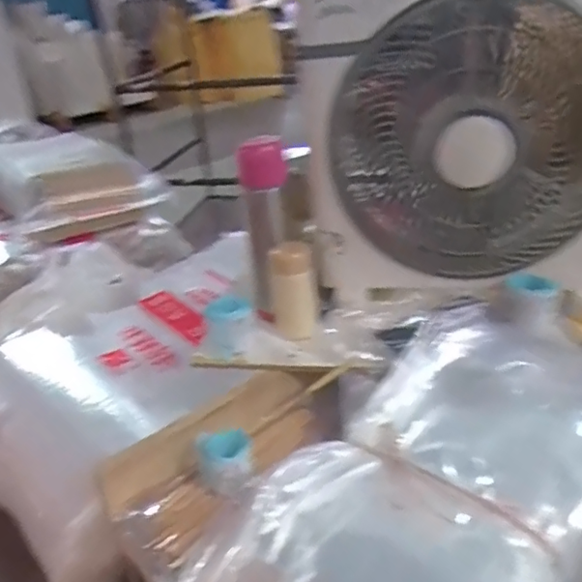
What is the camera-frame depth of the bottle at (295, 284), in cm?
72.7
